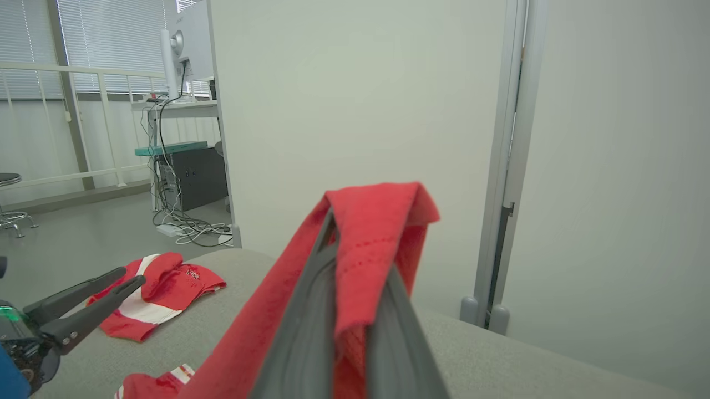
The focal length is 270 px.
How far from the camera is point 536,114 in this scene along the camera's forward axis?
1.738ft

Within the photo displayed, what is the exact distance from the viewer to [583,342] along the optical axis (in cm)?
56.6

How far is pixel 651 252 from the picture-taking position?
1.552 feet

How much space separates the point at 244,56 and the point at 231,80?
11.2 cm

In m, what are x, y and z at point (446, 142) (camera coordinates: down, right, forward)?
(-0.127, 0.218, 0.636)

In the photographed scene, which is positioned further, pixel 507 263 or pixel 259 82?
pixel 259 82

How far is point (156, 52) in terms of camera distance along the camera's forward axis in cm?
246.0

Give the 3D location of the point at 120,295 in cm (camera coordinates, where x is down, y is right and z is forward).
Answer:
(10.8, -25.4, 28.6)

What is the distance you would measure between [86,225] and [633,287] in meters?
2.787

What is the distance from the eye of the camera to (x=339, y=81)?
756mm

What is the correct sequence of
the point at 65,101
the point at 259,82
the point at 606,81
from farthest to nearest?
the point at 65,101, the point at 259,82, the point at 606,81

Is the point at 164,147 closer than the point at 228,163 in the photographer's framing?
No

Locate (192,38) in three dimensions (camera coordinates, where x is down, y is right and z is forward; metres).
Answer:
(-0.843, -0.859, 1.418)

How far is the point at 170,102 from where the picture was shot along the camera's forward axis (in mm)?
1463

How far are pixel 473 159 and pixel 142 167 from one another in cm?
306.6

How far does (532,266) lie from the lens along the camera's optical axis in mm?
594

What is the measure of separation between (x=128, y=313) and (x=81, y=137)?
8.971 ft

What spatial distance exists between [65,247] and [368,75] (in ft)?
6.700

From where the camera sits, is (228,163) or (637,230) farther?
(228,163)

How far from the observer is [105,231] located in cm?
174.7

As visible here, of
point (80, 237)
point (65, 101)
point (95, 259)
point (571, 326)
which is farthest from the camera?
point (65, 101)

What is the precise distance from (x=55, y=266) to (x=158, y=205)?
2.669 feet

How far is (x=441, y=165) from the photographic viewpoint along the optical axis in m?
0.654
